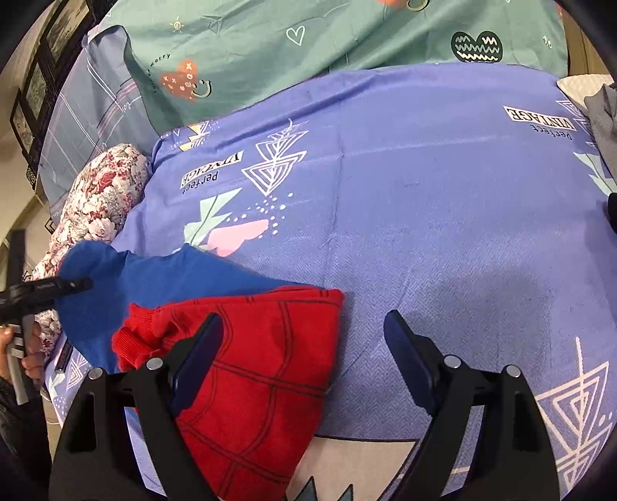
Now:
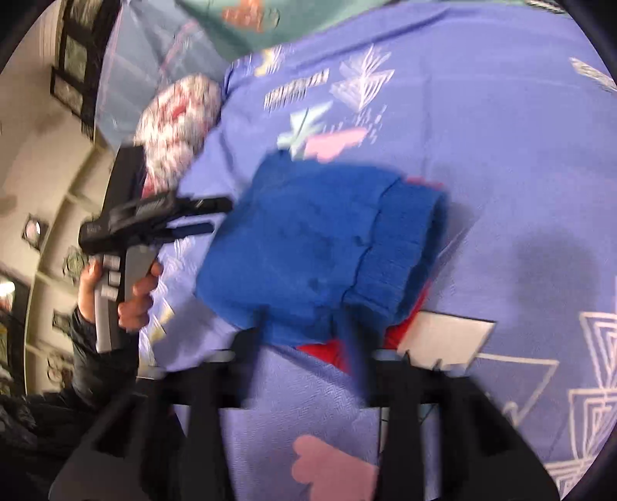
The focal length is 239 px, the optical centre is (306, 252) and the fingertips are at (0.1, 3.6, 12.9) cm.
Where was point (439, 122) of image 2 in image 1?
[347, 208]
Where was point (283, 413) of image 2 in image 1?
out of view
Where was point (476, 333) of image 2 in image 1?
[393, 455]
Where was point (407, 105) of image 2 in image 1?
[314, 190]
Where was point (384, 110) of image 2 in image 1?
[290, 199]
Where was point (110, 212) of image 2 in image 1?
[11, 288]
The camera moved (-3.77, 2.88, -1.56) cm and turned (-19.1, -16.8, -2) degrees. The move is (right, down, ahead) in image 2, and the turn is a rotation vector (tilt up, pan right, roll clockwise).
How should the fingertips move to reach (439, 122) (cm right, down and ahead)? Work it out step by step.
In image 1: (347, 208)
Lens distortion: too large to triangulate
Depth ≈ 19.7 cm
Right of the camera ≈ 14.2 cm
Down from the camera ≈ -13.9 cm
From the fingertips = (right, down, depth) - fingertips = (14.2, -13.9, 19.7) - (0.1, 3.6, 12.9) = (14.1, -17.5, 6.8) cm
Between the fingers? no
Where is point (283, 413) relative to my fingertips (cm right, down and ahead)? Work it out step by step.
In image 1: out of view, so can't triangulate
Depth ≈ 16.5 cm
Right of the camera ≈ -1.9 cm
Down from the camera ≈ 13.4 cm
From the fingertips = (right, down, depth) - fingertips = (-1.9, 13.4, 16.5) - (0.1, 3.6, 12.9) = (-2.0, 9.8, 3.6) cm
Between the fingers? no
